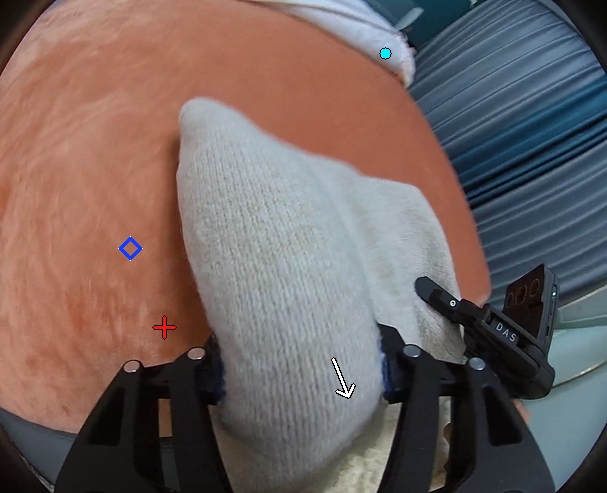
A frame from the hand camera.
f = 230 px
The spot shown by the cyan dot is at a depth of 0.902 m.
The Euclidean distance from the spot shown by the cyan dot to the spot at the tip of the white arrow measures 1.470 m.
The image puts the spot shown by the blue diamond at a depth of 0.134 m.
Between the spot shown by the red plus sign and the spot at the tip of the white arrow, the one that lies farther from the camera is the spot shown by the red plus sign.
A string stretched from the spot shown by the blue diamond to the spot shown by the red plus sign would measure 0.062 m.
